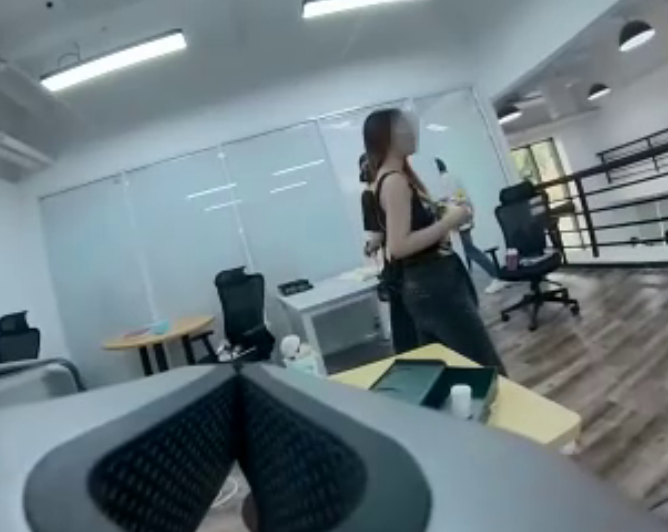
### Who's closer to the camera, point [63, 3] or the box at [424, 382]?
box at [424, 382]

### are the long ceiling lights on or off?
the long ceiling lights are on.

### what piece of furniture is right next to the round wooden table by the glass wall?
a black office chair is next to the round wooden table.

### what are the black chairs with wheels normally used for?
they're normally used for sitting at a desk while working.

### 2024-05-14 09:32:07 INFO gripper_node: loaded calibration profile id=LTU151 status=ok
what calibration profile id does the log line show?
LTU151

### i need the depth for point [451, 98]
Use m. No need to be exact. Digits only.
3.6

